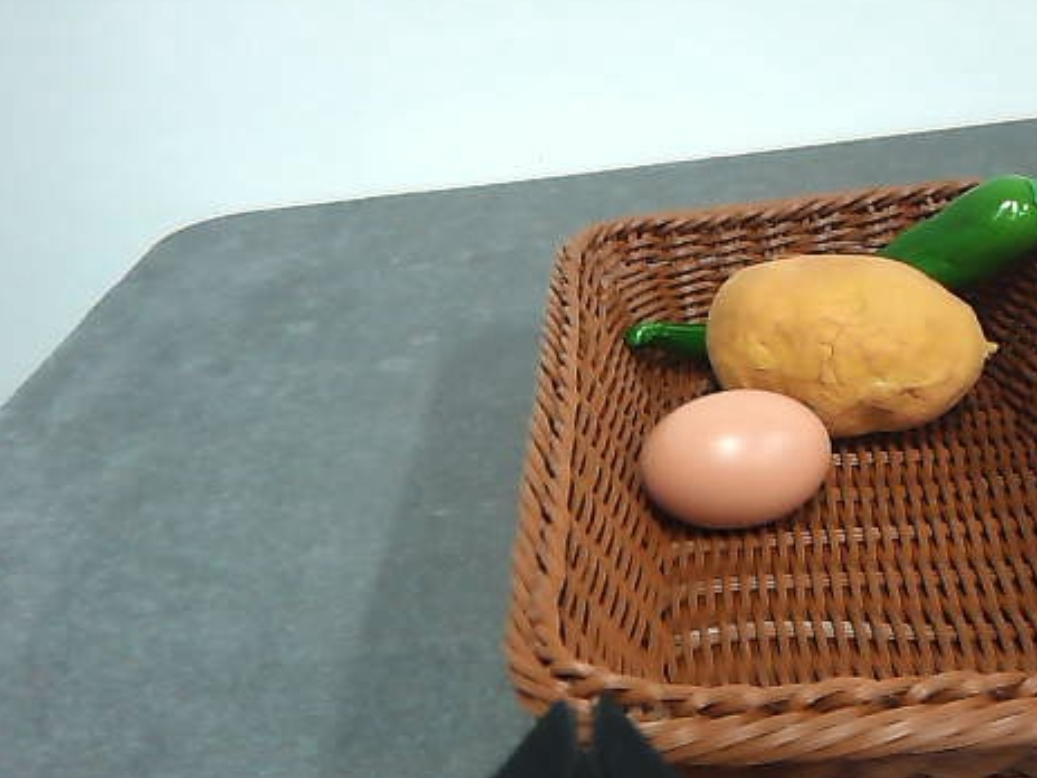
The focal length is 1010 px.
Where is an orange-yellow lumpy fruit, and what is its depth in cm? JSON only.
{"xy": [848, 345], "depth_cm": 32.6}
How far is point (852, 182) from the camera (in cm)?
63.3
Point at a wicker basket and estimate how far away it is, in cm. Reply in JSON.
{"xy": [857, 698], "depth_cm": 19.4}
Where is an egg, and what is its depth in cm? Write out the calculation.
Position in the image: (736, 454)
Endpoints: (640, 459), (832, 459)
Size in pixels = 832 − 640 = 192 px
Actual size ≈ 6.0 cm
Depth = focal length × actual size ÷ size in pixels = 1010 × 6.0 ÷ 192 = 31.6 cm
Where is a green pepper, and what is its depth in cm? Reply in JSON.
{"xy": [968, 231], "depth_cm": 36.9}
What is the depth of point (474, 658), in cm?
30.7
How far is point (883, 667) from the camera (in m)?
0.272
